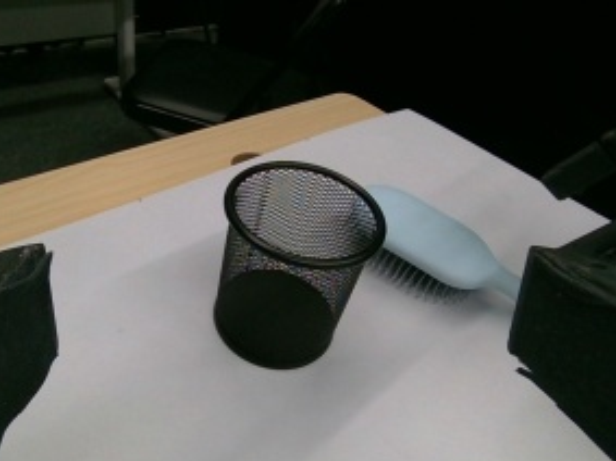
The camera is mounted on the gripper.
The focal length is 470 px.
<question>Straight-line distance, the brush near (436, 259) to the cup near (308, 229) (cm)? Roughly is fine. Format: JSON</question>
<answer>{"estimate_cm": 10}</answer>
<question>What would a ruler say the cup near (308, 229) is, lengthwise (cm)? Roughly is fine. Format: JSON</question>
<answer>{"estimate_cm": 13}</answer>
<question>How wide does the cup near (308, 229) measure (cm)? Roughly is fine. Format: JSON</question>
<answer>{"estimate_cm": 8}</answer>
